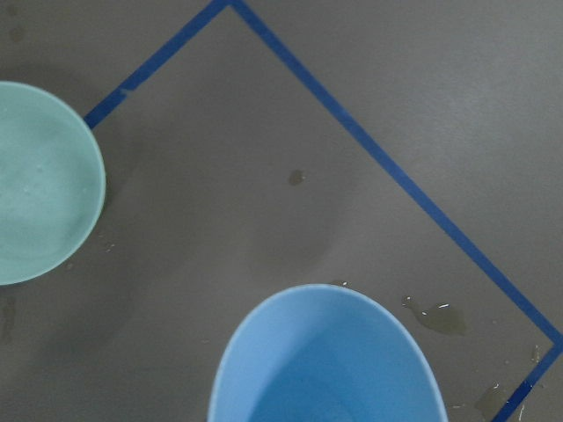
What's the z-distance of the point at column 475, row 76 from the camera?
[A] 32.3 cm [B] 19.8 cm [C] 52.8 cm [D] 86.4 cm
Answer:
[A] 32.3 cm
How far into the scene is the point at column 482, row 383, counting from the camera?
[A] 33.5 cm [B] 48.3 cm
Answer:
[A] 33.5 cm
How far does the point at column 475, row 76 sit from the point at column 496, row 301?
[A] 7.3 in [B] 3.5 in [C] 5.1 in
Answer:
[A] 7.3 in
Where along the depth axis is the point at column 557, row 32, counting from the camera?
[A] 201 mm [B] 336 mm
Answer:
[B] 336 mm
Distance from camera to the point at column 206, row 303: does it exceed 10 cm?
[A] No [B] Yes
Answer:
[B] Yes
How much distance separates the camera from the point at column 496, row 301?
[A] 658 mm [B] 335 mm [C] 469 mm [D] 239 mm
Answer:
[B] 335 mm
